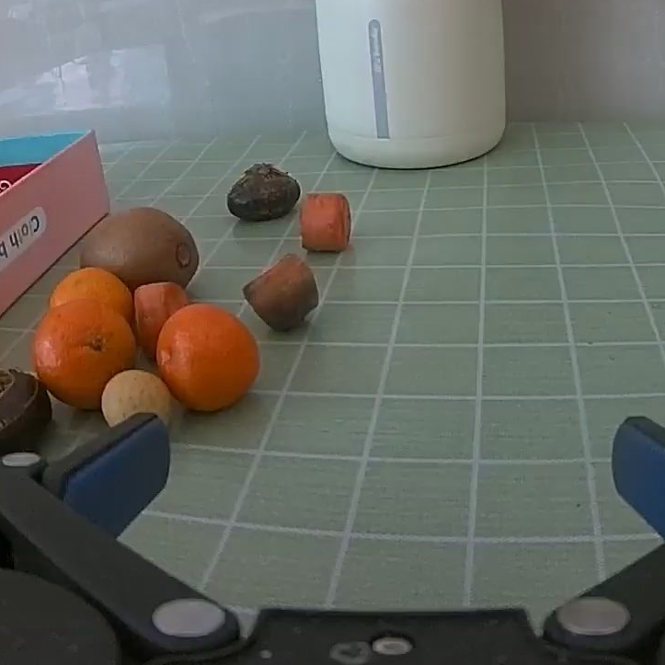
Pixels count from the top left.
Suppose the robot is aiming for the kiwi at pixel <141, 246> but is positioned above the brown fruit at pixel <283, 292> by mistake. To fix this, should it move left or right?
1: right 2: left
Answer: 2
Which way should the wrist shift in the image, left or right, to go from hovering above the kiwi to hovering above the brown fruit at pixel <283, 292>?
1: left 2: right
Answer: 2
